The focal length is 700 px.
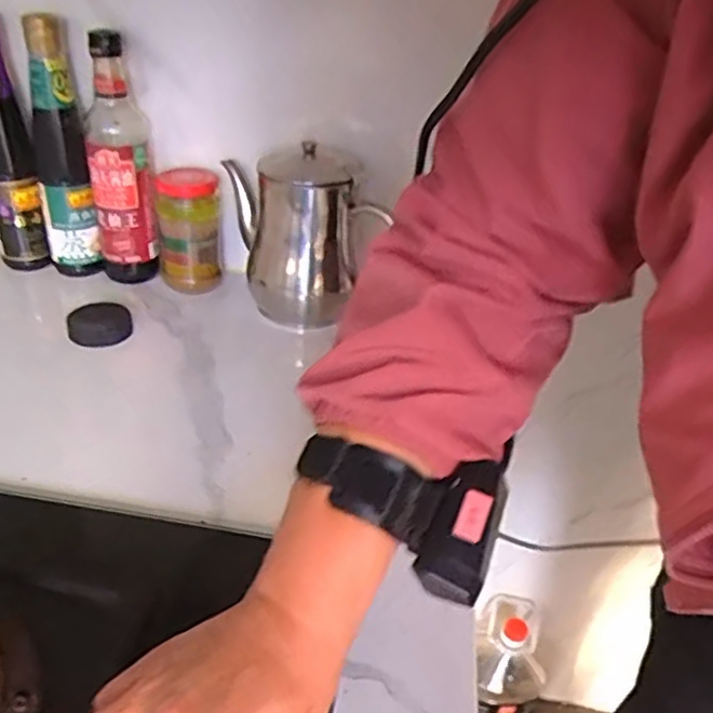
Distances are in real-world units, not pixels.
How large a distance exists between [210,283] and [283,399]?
0.505 ft

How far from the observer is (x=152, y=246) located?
79.0cm

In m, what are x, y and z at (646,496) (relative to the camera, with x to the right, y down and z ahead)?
(0.393, 0.194, 0.983)

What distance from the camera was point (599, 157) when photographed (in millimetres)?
282

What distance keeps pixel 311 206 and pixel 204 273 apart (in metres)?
0.164

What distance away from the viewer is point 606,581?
41.24 inches

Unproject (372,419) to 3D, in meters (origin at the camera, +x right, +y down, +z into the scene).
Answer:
(0.007, 0.032, 0.350)

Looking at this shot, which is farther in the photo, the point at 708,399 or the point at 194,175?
the point at 194,175

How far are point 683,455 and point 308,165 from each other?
52.1 cm

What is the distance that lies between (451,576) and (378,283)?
15.3cm

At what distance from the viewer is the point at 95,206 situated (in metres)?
0.761

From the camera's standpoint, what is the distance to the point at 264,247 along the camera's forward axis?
2.398 feet

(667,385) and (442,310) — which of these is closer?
(667,385)

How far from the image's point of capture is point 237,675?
1.009ft

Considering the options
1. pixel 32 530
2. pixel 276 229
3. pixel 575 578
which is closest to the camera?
pixel 32 530

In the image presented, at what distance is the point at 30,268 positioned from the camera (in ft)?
2.641

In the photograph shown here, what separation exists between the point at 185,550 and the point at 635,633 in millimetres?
831

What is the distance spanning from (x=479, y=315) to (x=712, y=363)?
12.5 centimetres

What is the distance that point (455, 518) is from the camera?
34.6cm

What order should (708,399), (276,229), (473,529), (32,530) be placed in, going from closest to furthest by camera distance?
(708,399), (473,529), (32,530), (276,229)

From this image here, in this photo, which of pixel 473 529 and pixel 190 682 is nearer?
pixel 190 682

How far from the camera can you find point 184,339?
720mm

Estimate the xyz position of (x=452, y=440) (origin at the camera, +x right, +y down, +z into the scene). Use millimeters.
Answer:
(47, 43, 358)
